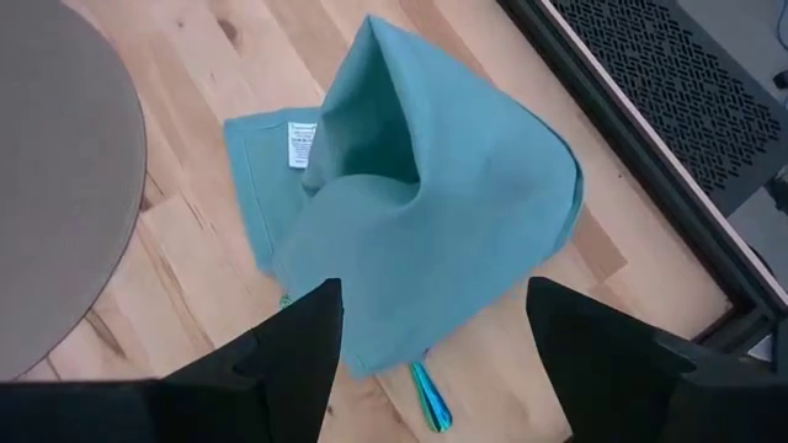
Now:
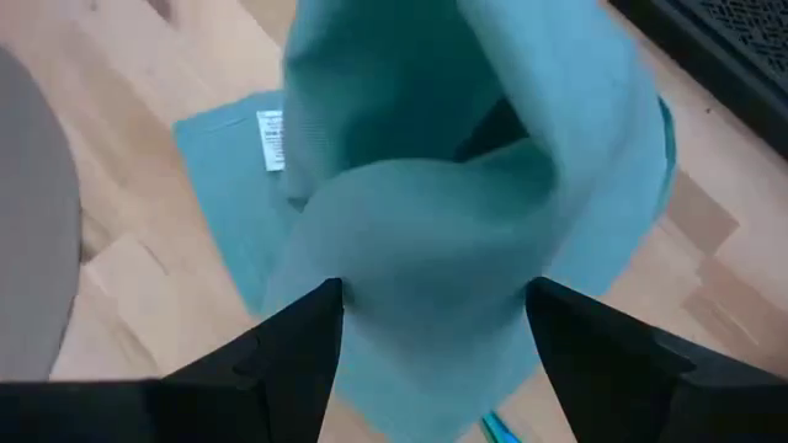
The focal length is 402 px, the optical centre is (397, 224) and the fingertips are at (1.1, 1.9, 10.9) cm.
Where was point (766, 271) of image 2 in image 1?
[640, 299]
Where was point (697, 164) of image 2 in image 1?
[603, 213]
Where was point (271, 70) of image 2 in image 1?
[303, 92]
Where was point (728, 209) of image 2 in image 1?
[620, 250]
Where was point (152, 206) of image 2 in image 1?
[199, 176]
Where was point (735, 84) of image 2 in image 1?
[637, 162]
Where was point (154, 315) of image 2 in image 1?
[188, 258]
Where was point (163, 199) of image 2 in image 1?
[207, 173]
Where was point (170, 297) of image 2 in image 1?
[202, 246]
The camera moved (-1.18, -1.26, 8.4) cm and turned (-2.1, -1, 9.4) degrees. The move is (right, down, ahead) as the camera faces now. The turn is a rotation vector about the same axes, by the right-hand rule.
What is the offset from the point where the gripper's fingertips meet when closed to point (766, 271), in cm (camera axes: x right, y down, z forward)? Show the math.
Match in image 1: (640, 299)
Lens distortion: small
With the camera's turn undone = (640, 299) rotated by (2.1, 1, -9.4) degrees = (656, 243)
Shift in x = 656 − 766 = -110 px
Pixels from centre = 656 − 397 = 259 px
Depth = (focal length × move right − pixels from centre × move ahead) ÷ shift = (402 × (-1.18) − 259 × 8.4) ÷ (-110) = (-474.36 − 2175.6) ÷ (-110) = -2649.96 ÷ (-110) = 24.1 cm
Right of the camera ≈ 22.4 cm
Down from the camera ≈ 2.8 cm
From the fingertips = (right, down, depth) − fingertips = (22.4, 2.8, 24.1) − (1.1, 1.9, 10.9) = (21.3, 0.9, 13.2) cm
Would the fingertips close on that exact spot? no
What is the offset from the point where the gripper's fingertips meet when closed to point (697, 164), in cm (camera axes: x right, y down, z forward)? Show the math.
Match in image 1: (603, 213)
Lens distortion: small
With the camera's turn undone = (603, 213) rotated by (2.1, 1, -9.4) degrees = (607, 164)
Shift in x = 607 − 697 = -90 px
Pixels from centre = 607 − 397 = 210 px
Depth = (focal length × move right − pixels from centre × move ahead) ÷ shift = (402 × (-1.18) − 210 × 8.4) ÷ (-90) = (-474.36 − 1764) ÷ (-90) = -2238.36 ÷ (-90) = 24.9 cm
Right of the camera ≈ 18.9 cm
Down from the camera ≈ -3.8 cm
From the fingertips = (right, down, depth) − fingertips = (18.9, -3.8, 24.9) − (1.1, 1.9, 10.9) = (17.8, -5.7, 14.0) cm
Would the fingertips close on that exact spot? no
